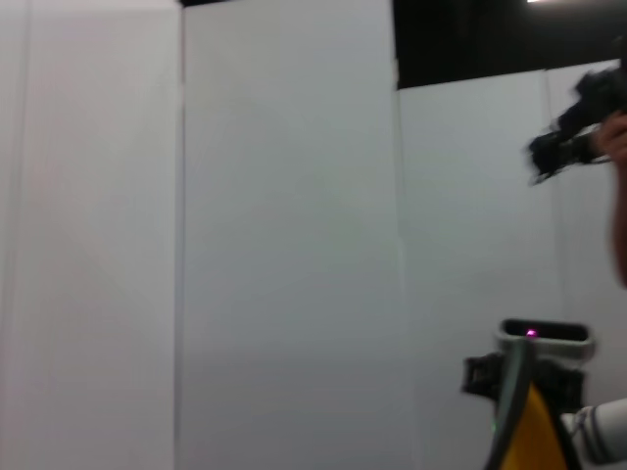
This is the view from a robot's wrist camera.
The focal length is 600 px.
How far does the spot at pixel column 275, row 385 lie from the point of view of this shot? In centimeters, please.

around 92.4 cm

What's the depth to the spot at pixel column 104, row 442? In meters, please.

around 0.752 m

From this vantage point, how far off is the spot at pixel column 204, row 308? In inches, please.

around 37.4 in

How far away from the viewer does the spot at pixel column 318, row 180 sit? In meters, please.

around 0.954 m

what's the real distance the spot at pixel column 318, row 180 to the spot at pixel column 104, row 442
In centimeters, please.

around 48.5 cm

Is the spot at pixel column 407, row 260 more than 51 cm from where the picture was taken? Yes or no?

yes

